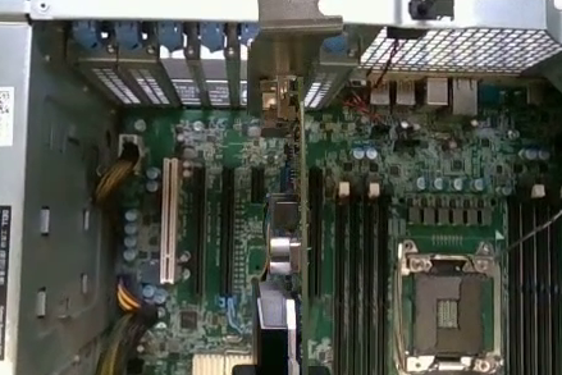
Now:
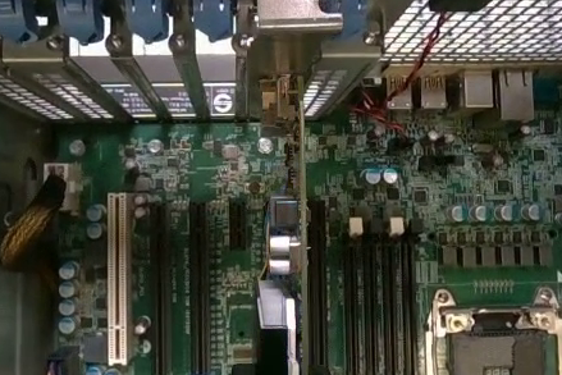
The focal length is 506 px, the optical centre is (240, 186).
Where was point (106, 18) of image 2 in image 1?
[185, 35]
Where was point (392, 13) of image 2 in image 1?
[368, 37]
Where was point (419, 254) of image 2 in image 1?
[391, 213]
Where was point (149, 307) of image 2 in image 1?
[190, 244]
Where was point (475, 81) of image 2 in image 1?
[435, 85]
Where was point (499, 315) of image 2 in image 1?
[451, 261]
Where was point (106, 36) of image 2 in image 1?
[185, 46]
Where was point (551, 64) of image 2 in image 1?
[491, 75]
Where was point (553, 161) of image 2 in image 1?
[496, 148]
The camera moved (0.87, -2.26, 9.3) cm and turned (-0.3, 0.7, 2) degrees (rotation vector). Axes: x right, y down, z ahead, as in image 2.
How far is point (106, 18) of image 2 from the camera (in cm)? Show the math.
Same point in image 1: (185, 35)
Lens distortion: small
Corrected for the turn = (185, 35) rotated by (0.3, -0.7, -2) degrees = (173, 34)
Disparity in x = 173 - 106 = 67 px
Pixels from centre = 173 - 240 = -67 px
Depth = (focal length * move right - pixels from centre * move ahead) / disparity = (506 * 0.87 - (-67) * 9.3) / 67 = (440.22 - (-623.1)) / 67 = 1063.32 / 67 = 15.9 cm
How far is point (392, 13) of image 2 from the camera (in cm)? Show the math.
Same point in image 1: (368, 37)
Lens distortion: small
Corrected for the turn = (368, 37) rotated by (0.3, -0.7, -2) degrees = (356, 30)
Disparity in x = 356 - 392 = -36 px
Pixels from centre = 356 - 240 = 116 px
Depth = (focal length * move right - pixels from centre * move ahead) / disparity = (506 * 0.87 - 116 * 9.3) / (-36) = (440.22 - 1078.8) / (-36) = -638.58 / (-36) = 17.7 cm
